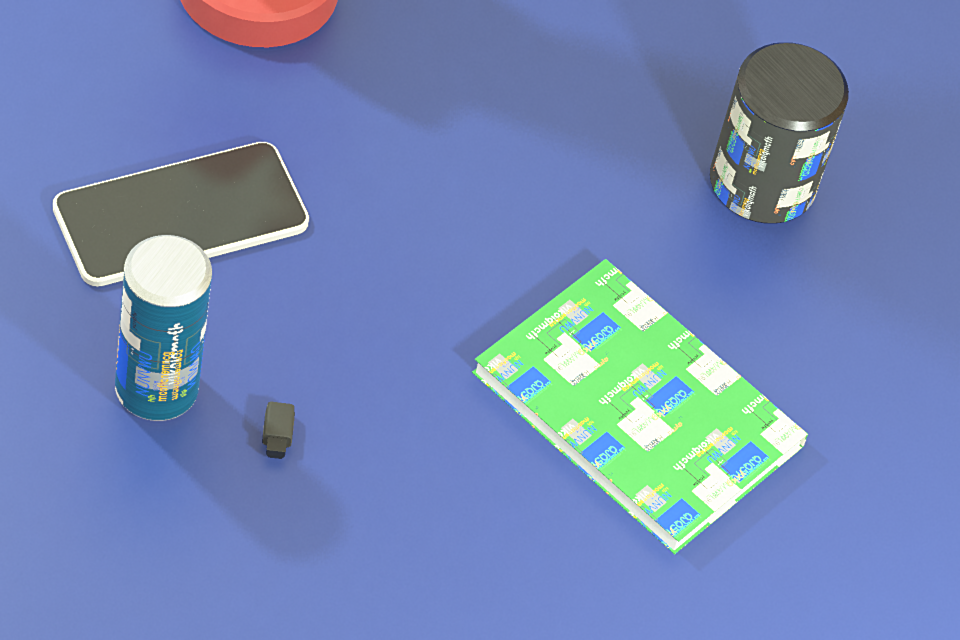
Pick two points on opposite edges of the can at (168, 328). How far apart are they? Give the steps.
Real size ~ 5.1 cm
Edges: (120, 323), (204, 332)
Apparent size = sqrt((204 - 120)**2 + (332 - 323)**2) = 84 px
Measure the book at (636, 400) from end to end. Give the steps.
Real size ~ 18.2 cm
Edges: (537, 311), (743, 496)
Apparent size = sqrt((743 - 537)**2 + (496 - 311)**2) = 277 px
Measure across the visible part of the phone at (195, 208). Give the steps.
Real size ~ 15.7 cm
Edges: (67, 242), (293, 183)
Apparent size = sqrt((293 - 67)**2 + (242 - 183)**2) = 234 px
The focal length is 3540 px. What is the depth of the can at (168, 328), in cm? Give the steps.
Depth = focal length * real size / apparent size = 3540 * 5.1 / 84 = 214.9 cm
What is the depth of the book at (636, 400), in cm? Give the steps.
Depth = focal length * real size / apparent size = 3540 * 18.2 / 277 = 232.6 cm
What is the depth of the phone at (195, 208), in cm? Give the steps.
Depth = focal length * real size / apparent size = 3540 * 15.7 / 234 = 237.5 cm
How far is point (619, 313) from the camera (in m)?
2.311
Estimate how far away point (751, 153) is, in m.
2.334
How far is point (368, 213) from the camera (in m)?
2.351
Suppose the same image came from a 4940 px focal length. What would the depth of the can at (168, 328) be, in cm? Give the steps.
Depth = focal length * real size / apparent size = 4940 * 5.1 / 84 = 299.9 cm
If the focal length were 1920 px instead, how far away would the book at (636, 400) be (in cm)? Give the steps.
Depth = focal length * real size / apparent size = 1920 * 18.2 / 277 = 126.2 cm
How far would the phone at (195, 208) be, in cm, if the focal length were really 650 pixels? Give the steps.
Depth = focal length * real size / apparent size = 650 * 15.7 / 234 = 43.6 cm
